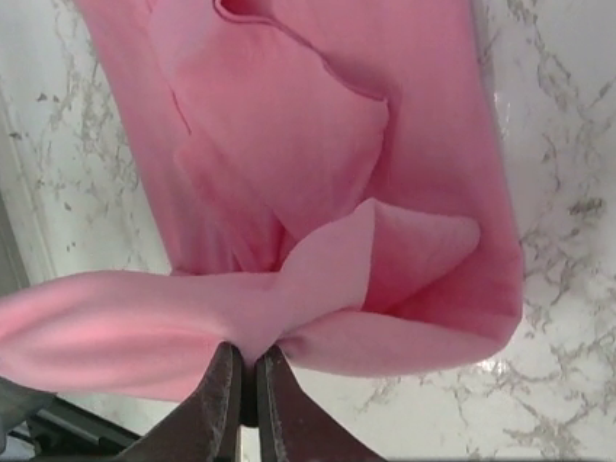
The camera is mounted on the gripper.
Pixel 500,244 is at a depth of 0.259 m.
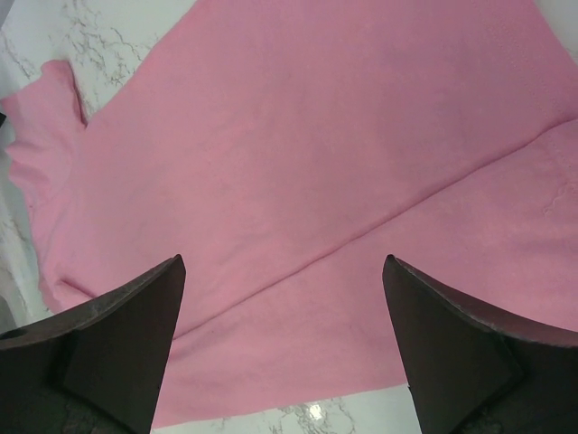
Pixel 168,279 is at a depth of 0.130 m.
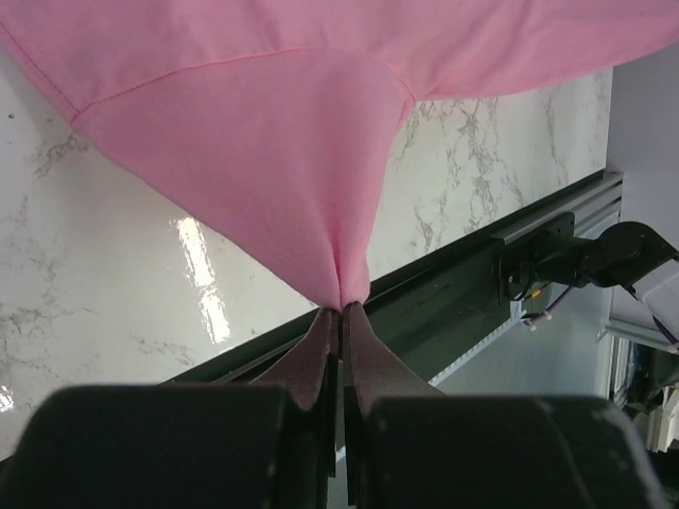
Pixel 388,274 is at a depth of 0.389 m.
